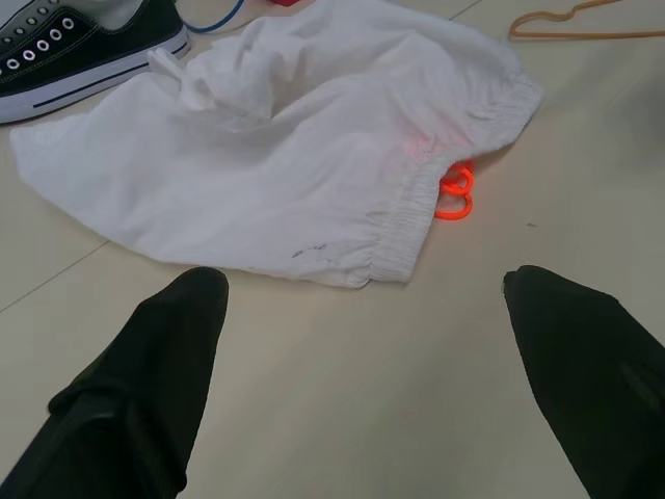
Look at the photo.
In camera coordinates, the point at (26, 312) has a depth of 25.4 cm.
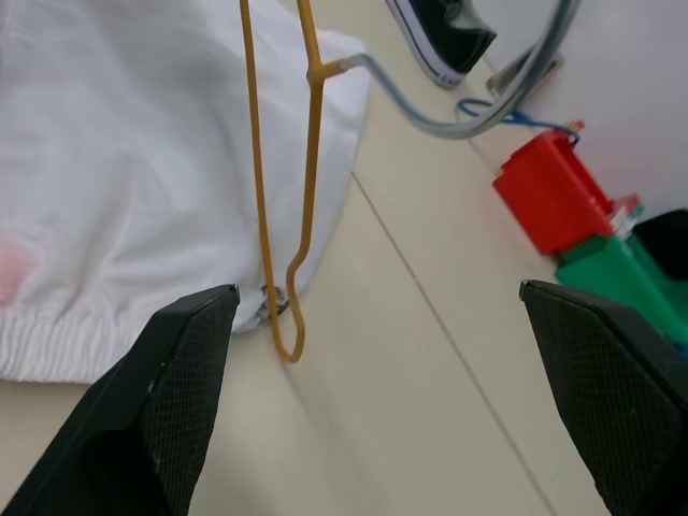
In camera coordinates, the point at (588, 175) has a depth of 55.2 cm.
